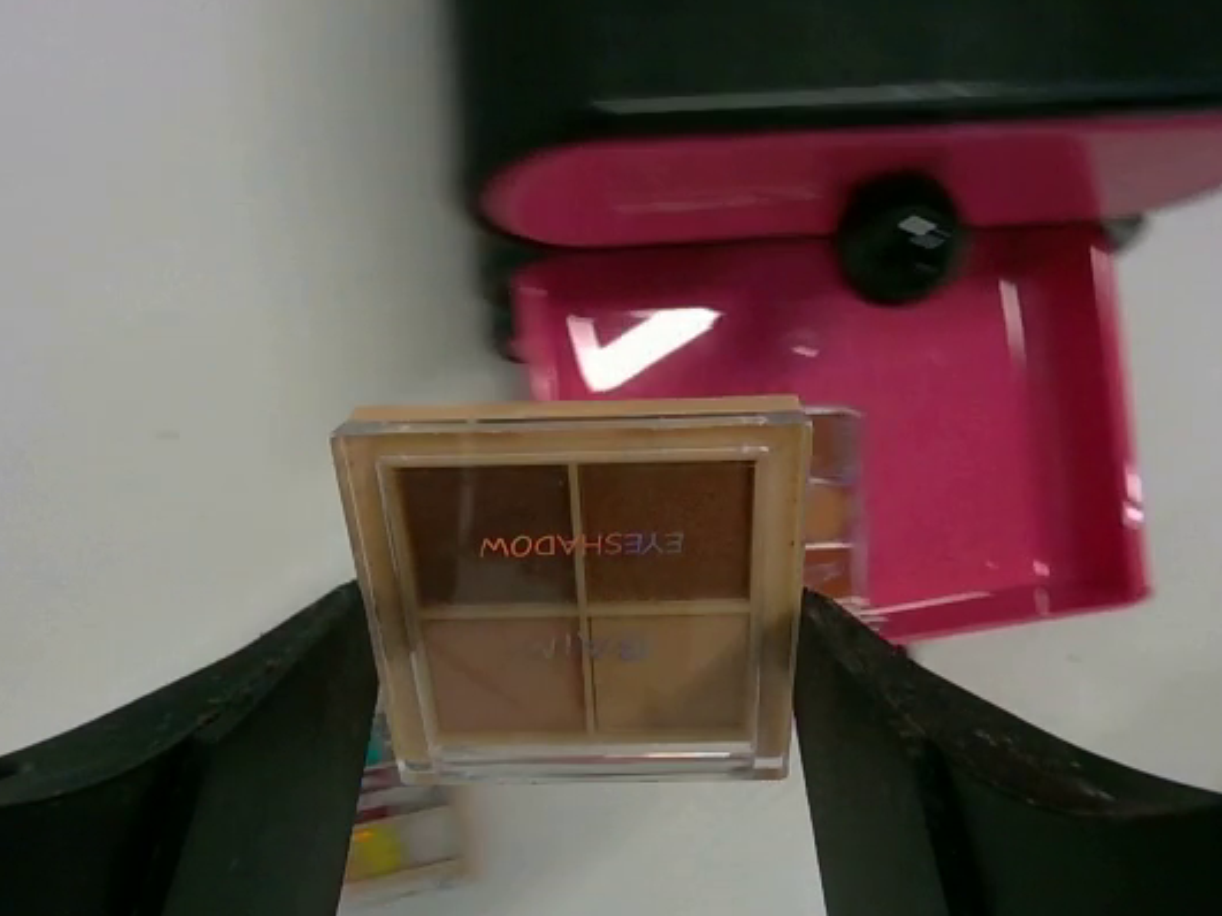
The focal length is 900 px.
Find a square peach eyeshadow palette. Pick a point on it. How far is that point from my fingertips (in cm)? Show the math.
Where the fingertips would meet: at (589, 606), depth ≈ 14.9 cm
Square peach eyeshadow palette: at (578, 571), depth ≈ 13.1 cm
Ahead = object depth - fingertip depth = 13.1 - 14.9 = -1.8 cm
Right of the fingertips ≈ -0.1 cm
Down from the fingertips ≈ -0.7 cm
Total distance = √(ahead² + right² + down²) = √((-1.8)² + (-0.1)² + (-0.7)²) = 1.9 cm
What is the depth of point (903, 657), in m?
0.110
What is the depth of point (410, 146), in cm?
34.6
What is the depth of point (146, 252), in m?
0.333
